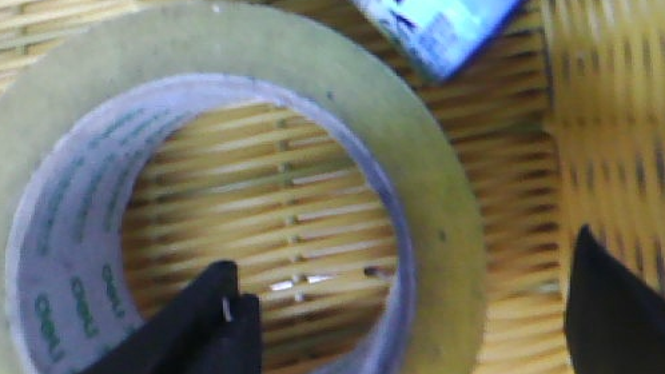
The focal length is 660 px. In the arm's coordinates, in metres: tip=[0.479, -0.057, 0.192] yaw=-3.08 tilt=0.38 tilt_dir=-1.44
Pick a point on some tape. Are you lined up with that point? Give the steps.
Tape: pixel (63, 146)
Going straight down, the gripper lands at: (415, 285)
Offset right in the image ≈ -0.069 m
Offset up in the image ≈ 0.029 m
Image right, in the arm's axes = (cos(yaw), sin(yaw)) = (cos(-3.08), sin(-3.08)) = (-0.998, -0.062)
Image up, in the arm's axes = (-sin(yaw), cos(yaw)) = (0.062, -0.998)
Move = offset right · image right + offset up · image up = -0.069 · (-0.998, -0.062) + 0.029 · (0.062, -0.998) = (0.071, -0.025) m
Target = tip + move = (0.479, -0.057) + (0.071, -0.025) = (0.550, -0.082) m
Distance to move = √(0.071² + (-0.025)²) = 0.075 m
Lined up (within 0.02 m)? 0.075 ≥ 0.02, so no
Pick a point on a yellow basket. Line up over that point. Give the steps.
Yellow basket: pixel (648, 106)
Going straight down, the gripper lands at: (415, 285)
Offset right in the image ≈ 0.053 m
Offset up in the image ≈ 0.036 m
Image right, in the arm's axes = (cos(yaw), sin(yaw)) = (cos(-3.08), sin(-3.08)) = (-0.998, -0.062)
Image up, in the arm's axes = (-sin(yaw), cos(yaw)) = (0.062, -0.998)
Move = offset right · image right + offset up · image up = 0.053 · (-0.998, -0.062) + 0.036 · (0.062, -0.998) = (-0.051, -0.039) m
Target = tip + move = (0.479, -0.057) + (-0.051, -0.039) = (0.428, -0.096) m
Distance to move = √((-0.051)² + (-0.039)²) = 0.064 m
Lined up before the move (within 0.02 m)? 0.064 ≥ 0.02, so no
